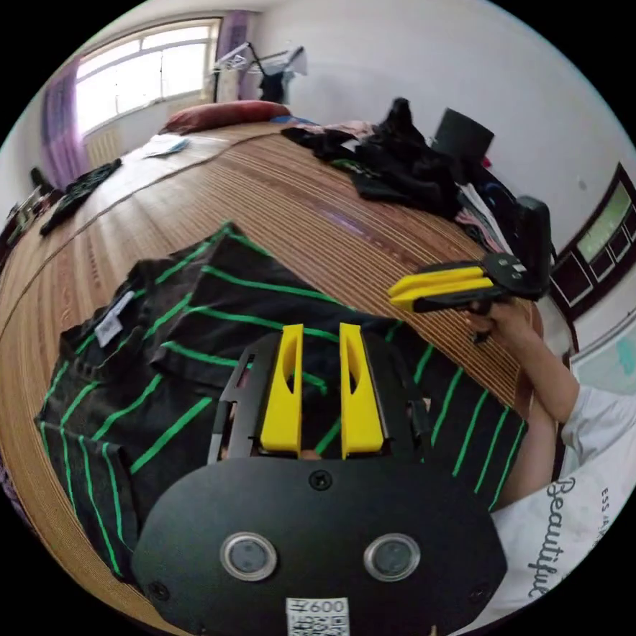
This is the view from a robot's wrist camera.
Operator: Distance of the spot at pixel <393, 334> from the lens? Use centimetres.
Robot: 31.5
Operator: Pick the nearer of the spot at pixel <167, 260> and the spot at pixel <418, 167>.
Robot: spot at pixel <167, 260>
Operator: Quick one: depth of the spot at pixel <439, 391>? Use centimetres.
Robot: 28.1
